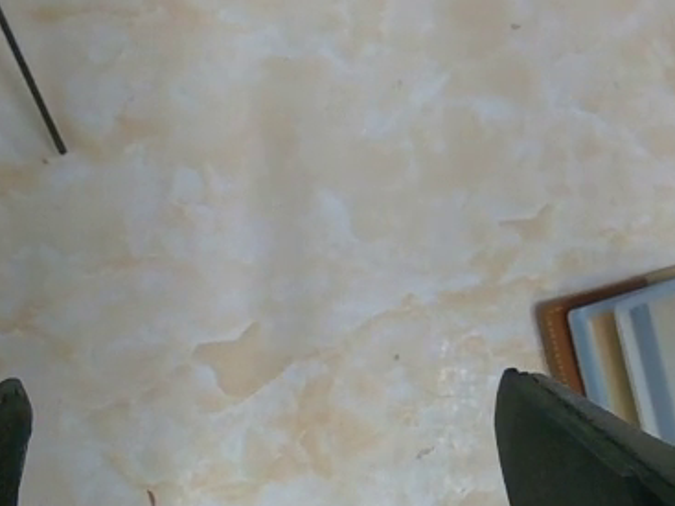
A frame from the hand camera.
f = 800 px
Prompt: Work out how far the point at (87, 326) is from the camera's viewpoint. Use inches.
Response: 12.8

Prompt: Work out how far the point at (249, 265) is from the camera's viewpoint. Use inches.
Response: 13.6

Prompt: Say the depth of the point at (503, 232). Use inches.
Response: 14.8

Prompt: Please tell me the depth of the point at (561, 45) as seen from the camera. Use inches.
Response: 15.4

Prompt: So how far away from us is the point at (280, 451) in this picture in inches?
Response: 13.4

